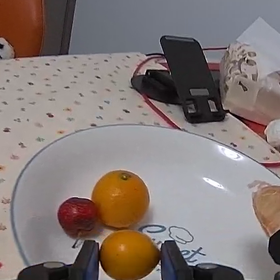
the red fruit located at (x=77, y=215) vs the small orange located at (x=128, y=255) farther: red fruit
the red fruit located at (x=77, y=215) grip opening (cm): 2.6
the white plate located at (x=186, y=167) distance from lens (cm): 31.0
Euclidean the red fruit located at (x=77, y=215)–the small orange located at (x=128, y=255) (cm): 8.7
